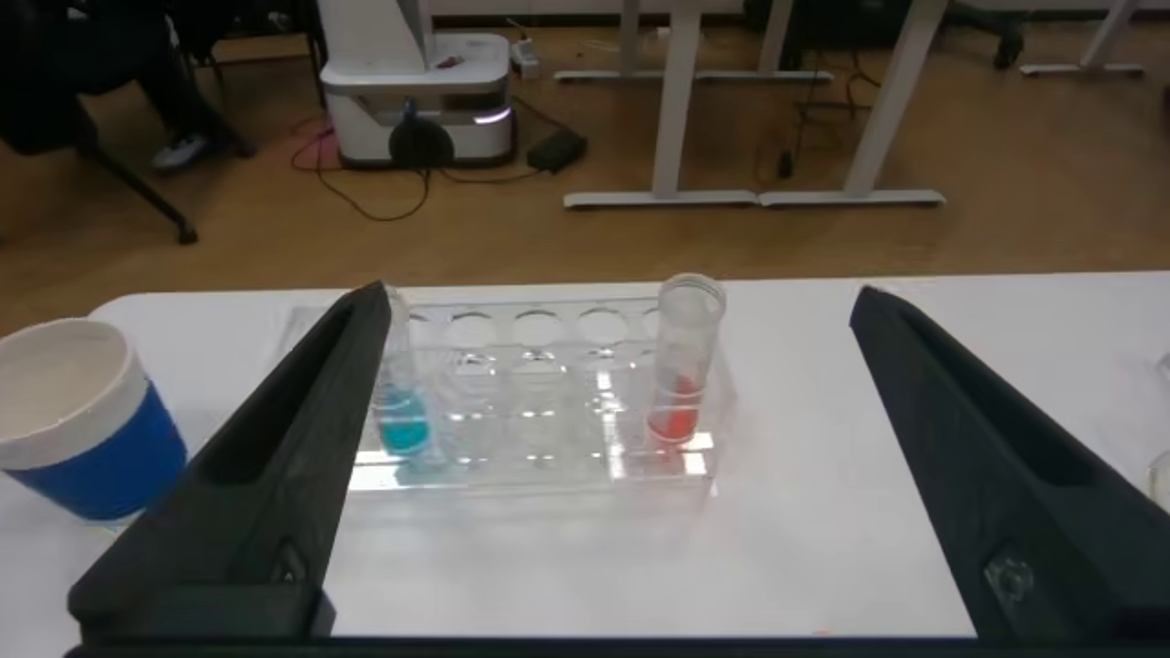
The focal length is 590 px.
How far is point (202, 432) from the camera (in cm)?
35.3
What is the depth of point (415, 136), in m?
1.84
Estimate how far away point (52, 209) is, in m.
1.75
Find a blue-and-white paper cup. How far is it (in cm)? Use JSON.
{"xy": [92, 445], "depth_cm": 26.8}
